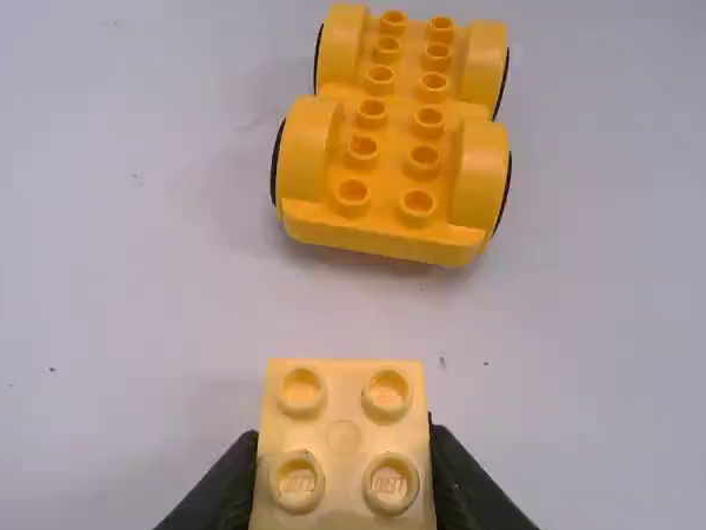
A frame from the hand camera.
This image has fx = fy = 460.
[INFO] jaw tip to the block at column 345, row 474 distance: 1.1 centimetres
